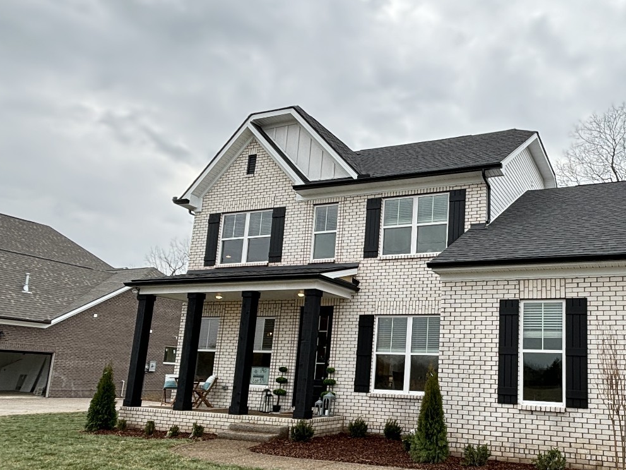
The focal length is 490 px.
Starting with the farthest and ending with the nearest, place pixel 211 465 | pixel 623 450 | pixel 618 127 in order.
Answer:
pixel 618 127
pixel 211 465
pixel 623 450

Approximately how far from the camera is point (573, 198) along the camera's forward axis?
11.7 m

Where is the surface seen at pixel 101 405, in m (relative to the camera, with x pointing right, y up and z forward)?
(-4.96, -4.34, 13.63)

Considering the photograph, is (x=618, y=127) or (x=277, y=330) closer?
(x=277, y=330)

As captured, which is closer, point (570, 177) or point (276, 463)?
point (276, 463)

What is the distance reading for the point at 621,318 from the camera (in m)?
7.80

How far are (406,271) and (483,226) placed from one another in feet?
7.54

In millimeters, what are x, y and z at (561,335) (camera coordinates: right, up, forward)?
(4772, -1921, 8455)

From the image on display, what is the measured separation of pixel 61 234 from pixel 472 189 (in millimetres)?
32929

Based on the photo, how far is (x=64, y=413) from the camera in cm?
1839

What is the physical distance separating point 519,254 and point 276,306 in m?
7.50

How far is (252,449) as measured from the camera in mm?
10399

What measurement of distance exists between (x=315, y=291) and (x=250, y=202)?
5.02 meters

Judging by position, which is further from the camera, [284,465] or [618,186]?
[618,186]

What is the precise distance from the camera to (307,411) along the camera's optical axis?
37.9 ft

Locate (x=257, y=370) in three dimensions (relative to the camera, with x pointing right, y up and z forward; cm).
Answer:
(-137, -385, 1432)

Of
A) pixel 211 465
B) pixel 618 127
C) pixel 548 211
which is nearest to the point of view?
pixel 211 465

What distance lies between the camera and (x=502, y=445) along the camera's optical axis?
847cm

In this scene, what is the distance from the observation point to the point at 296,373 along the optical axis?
12016 millimetres

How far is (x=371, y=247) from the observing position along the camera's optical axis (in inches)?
522

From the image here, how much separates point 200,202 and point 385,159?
6128 mm

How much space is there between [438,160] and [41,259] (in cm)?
2346

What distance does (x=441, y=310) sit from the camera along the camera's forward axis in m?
10.5
